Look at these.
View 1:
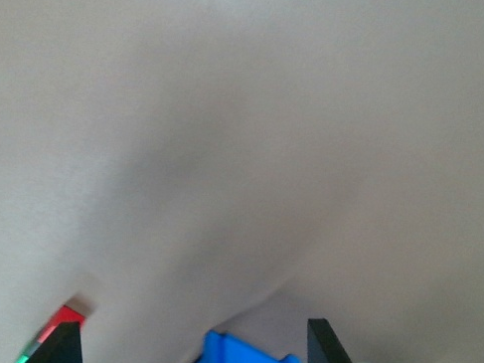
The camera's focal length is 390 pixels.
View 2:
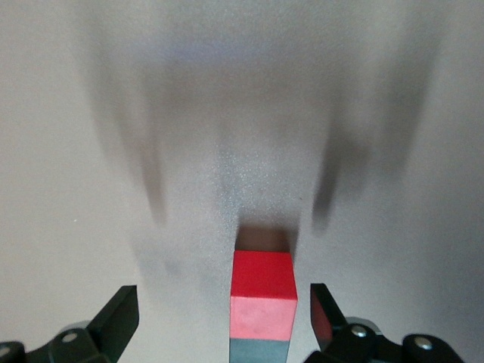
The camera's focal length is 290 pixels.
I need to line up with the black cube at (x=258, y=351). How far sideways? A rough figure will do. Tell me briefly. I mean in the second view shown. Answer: Probably 2 cm right.
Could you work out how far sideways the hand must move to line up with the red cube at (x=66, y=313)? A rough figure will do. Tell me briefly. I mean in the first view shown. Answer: Roughly 18 cm left for the red cube at (x=66, y=313).
